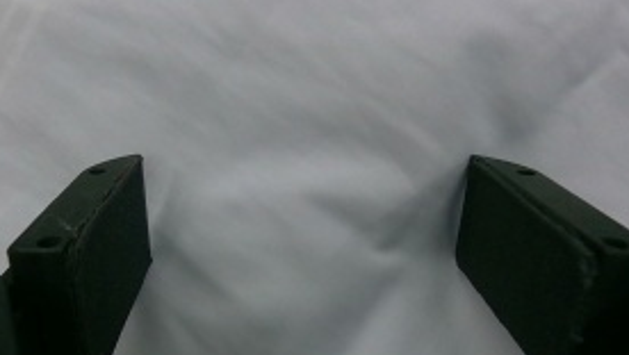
How much distance separates the camera from point <226, 240>? Answer in a sentence.
Answer:
That's 104 millimeters.
Give the depth of point <554, 1> relative to the camera. Tell me briefly.
Answer:
134 millimeters, roughly.
For point <559, 37> and point <158, 237>, whose distance to the camera is larger? Answer in a sentence.
Answer:
My answer is point <559, 37>.
Is point <525, 96> more distant from the camera than 200 millimeters?
Answer:
No.
